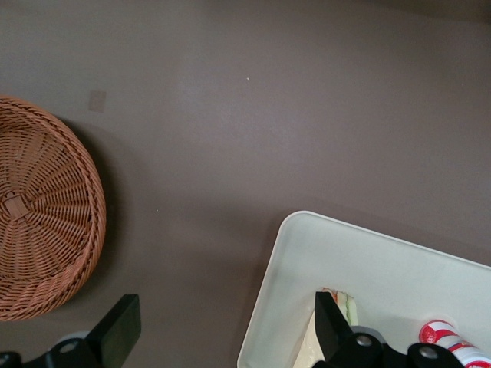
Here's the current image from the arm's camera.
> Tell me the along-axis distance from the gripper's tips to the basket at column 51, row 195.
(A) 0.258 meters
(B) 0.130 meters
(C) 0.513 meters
(A)
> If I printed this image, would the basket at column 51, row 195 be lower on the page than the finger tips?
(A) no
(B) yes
(A)
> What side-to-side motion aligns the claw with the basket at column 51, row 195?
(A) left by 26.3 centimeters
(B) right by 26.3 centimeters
(A)
